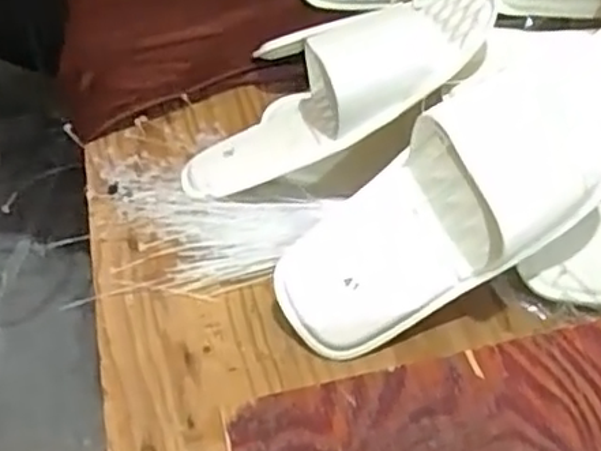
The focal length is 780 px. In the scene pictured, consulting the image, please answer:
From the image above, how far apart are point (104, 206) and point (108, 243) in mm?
29

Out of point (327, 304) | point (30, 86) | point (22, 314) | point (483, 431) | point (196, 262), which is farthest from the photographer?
point (30, 86)

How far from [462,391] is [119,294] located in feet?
0.733

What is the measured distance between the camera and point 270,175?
497 mm

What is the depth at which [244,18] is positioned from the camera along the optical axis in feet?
2.361

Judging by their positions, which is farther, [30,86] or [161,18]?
[30,86]

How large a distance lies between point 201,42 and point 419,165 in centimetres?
30.7

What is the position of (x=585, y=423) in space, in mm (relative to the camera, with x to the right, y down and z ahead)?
(137, 96, 363)

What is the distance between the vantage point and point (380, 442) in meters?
0.359

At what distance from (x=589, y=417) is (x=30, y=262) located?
1.088m

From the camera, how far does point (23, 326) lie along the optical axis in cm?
121.7

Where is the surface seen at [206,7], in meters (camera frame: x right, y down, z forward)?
(-0.084, -0.198, 0.723)

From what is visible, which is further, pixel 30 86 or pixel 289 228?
pixel 30 86

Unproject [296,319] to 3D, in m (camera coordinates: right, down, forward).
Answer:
(-0.002, 0.054, 0.446)

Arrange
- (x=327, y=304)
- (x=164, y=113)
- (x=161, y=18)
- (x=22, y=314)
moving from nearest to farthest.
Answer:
(x=327, y=304) < (x=164, y=113) < (x=161, y=18) < (x=22, y=314)

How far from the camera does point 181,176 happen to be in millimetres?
547

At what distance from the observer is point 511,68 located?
0.497 metres

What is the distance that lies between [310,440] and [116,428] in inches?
4.79

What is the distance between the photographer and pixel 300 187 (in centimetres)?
54.3

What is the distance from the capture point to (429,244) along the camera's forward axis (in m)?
0.451

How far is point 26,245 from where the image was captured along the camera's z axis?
1.320 metres

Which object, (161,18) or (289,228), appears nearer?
(289,228)

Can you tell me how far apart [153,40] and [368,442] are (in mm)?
441
